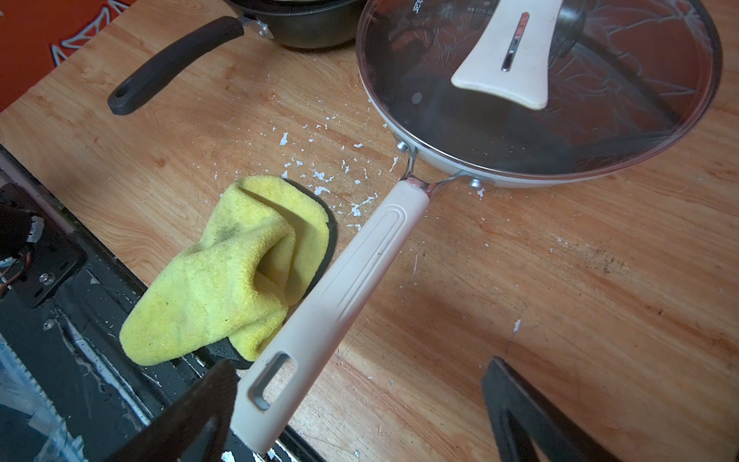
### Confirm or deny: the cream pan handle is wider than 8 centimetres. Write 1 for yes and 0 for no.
0

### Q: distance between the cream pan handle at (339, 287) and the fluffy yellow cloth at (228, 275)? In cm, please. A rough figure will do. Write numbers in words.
twelve centimetres

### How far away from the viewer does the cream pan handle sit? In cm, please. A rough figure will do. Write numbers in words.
sixteen centimetres

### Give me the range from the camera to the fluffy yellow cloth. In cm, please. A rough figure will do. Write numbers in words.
twenty-two centimetres

